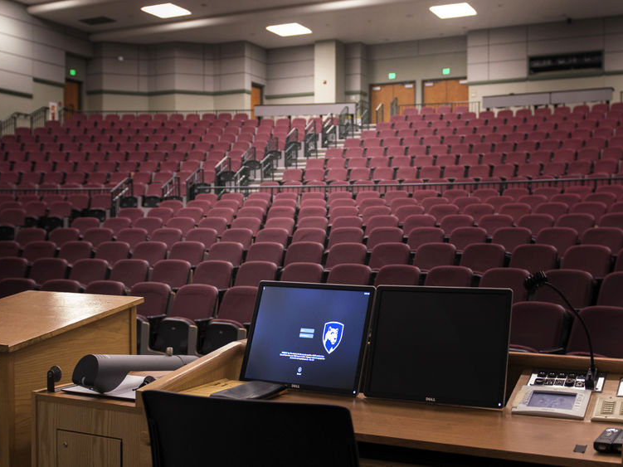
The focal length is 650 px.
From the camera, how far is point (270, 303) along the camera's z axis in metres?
2.08

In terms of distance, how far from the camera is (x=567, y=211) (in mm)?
6795

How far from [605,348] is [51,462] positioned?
9.68 feet

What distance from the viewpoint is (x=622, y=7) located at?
1455 centimetres

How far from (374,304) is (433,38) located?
16.7 m

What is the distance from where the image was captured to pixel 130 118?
1577 centimetres

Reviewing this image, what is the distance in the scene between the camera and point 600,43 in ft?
50.1

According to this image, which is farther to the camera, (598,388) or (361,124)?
(361,124)

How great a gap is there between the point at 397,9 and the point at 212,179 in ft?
21.0

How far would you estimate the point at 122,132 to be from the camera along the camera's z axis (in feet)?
48.0

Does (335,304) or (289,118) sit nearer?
(335,304)

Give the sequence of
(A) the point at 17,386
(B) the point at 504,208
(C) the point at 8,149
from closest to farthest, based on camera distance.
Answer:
(A) the point at 17,386, (B) the point at 504,208, (C) the point at 8,149

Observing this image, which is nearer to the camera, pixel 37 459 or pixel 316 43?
pixel 37 459

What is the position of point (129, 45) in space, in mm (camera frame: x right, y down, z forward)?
(-5037, -5221, 17852)

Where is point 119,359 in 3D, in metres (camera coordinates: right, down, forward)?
(-0.60, 0.39, 2.00)

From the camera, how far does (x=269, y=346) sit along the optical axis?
2.02 metres

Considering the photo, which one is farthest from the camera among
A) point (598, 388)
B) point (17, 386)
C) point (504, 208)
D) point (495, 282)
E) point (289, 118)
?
point (289, 118)

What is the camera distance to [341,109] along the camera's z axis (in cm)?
1555

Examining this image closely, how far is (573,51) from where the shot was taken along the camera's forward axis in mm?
15471

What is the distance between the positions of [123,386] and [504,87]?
15566mm

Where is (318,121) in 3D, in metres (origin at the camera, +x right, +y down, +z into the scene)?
(0.15, -2.49, 14.38)

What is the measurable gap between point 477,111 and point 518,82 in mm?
1184

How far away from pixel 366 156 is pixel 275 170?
2.00 metres
